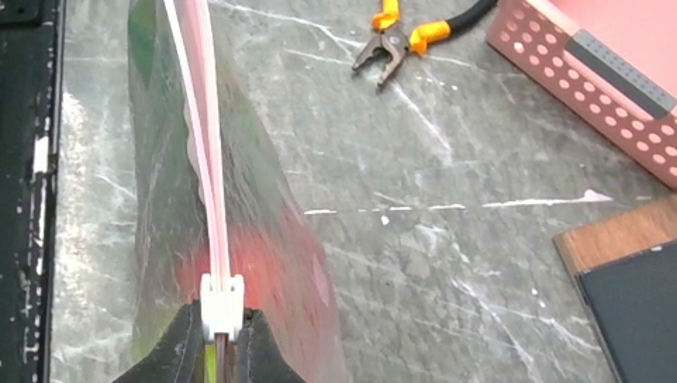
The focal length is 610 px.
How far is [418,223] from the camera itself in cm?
48.3

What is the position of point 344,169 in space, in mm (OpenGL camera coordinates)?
(3, 17, -490)

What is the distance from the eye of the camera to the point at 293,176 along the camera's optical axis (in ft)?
1.590

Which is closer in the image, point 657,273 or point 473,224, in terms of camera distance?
point 657,273

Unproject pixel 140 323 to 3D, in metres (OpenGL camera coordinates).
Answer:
(-0.144, -0.095, -0.422)

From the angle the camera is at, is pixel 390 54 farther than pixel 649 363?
Yes

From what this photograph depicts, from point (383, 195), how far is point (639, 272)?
10.94 inches

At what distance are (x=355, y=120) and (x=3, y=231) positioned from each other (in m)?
0.291

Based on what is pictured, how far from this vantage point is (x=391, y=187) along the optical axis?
0.490 metres

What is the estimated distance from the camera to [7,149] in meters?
0.463

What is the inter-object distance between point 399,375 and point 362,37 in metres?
0.276

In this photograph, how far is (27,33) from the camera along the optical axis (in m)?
0.497

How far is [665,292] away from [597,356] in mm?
275

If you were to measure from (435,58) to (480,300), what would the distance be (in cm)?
20.2

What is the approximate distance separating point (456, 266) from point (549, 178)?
10.5cm

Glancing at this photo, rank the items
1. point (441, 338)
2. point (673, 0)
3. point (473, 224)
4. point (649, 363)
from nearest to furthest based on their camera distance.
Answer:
point (649, 363) < point (441, 338) < point (473, 224) < point (673, 0)

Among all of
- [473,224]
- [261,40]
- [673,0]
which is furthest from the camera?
[673,0]

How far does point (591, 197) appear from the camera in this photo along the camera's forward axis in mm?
506

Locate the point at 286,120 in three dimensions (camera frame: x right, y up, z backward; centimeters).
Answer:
(-4.3, 5.7, -49.9)

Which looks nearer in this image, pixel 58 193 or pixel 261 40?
pixel 58 193

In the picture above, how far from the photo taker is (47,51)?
494 mm

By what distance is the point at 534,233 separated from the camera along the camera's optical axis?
0.491m

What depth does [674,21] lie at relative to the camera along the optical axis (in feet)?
1.851
